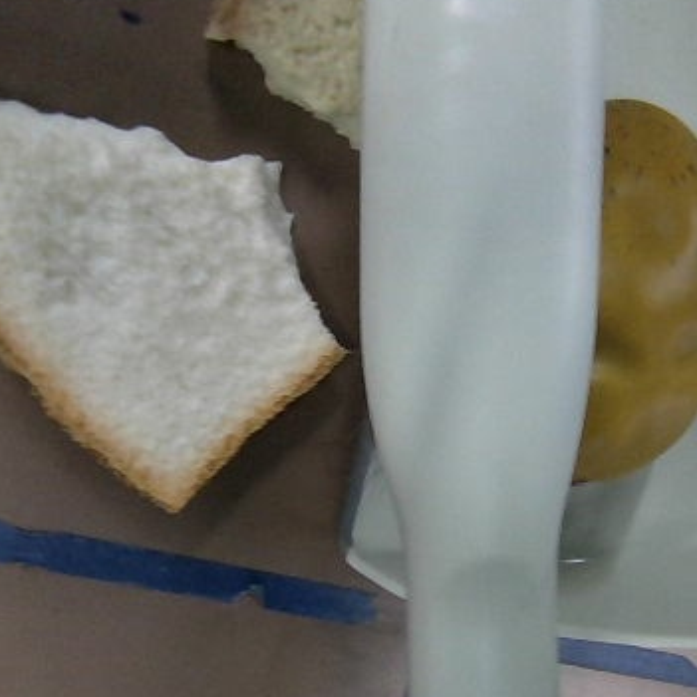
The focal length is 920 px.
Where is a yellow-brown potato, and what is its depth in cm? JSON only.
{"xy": [676, 239], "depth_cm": 20.5}
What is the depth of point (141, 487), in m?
0.205
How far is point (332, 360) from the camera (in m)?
0.218
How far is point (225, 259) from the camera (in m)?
0.203
